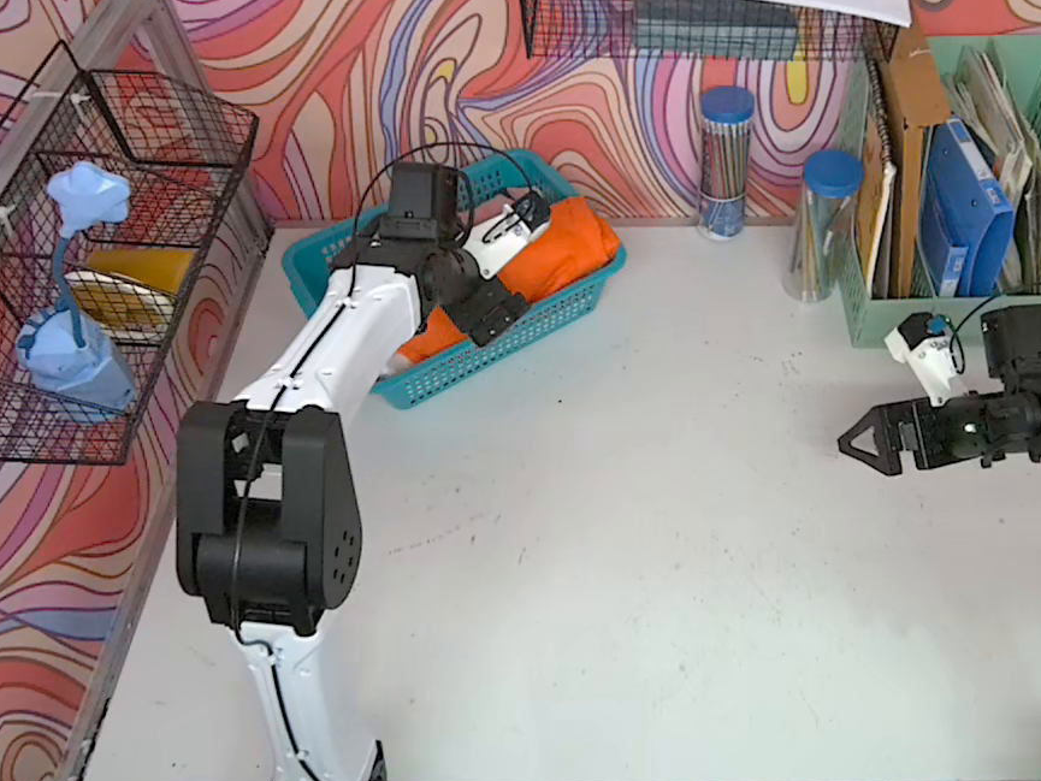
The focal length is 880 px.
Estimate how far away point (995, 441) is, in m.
0.781
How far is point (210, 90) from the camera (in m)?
1.077
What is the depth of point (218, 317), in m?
1.163
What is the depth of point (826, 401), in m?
1.051
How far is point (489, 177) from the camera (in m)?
1.178
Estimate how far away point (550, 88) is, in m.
1.103
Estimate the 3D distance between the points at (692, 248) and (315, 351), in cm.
71.1
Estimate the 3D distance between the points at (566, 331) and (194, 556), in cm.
61.8
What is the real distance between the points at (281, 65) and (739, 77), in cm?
56.0
